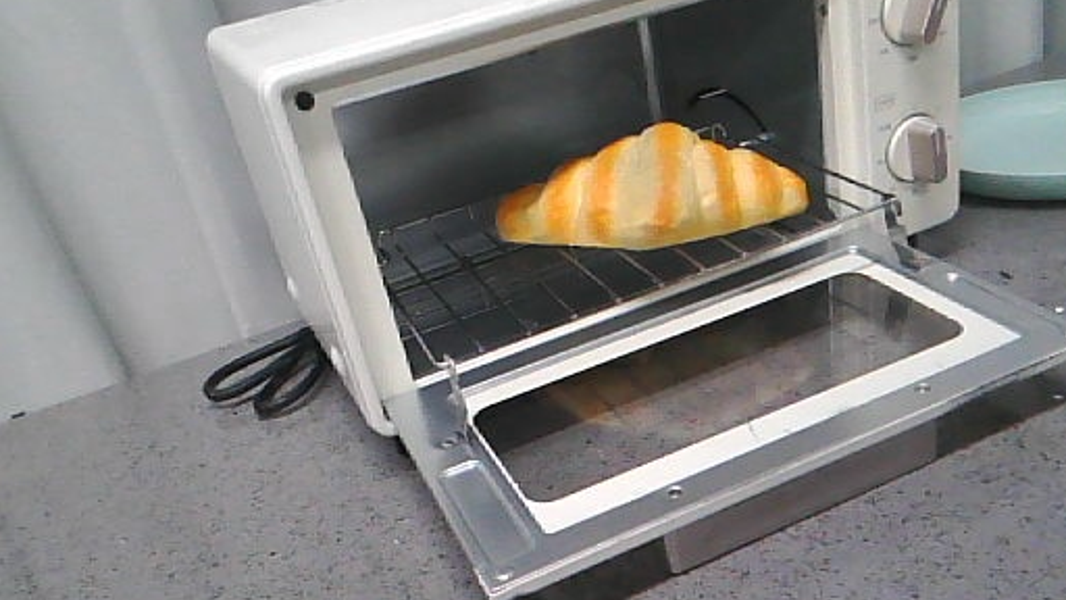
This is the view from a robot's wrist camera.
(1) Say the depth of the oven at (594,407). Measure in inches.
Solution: 21.0 in.
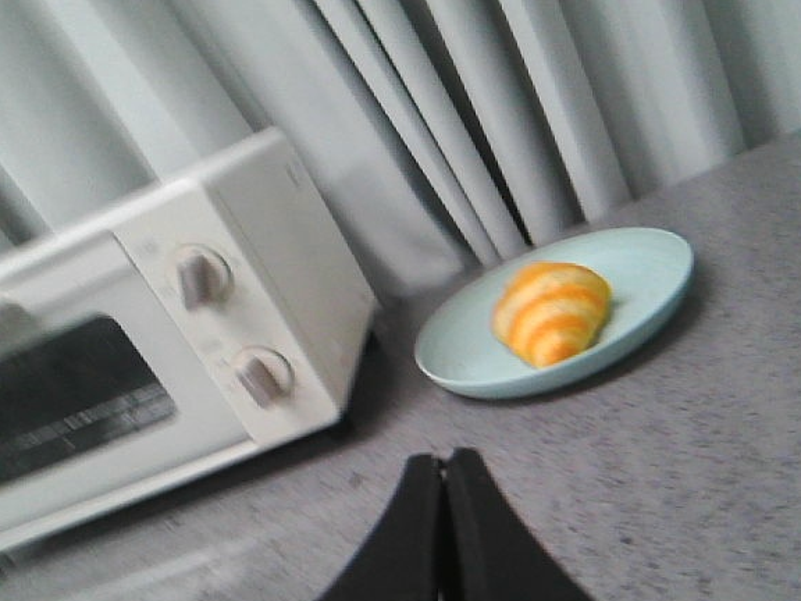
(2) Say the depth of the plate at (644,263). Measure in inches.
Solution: 19.4 in.
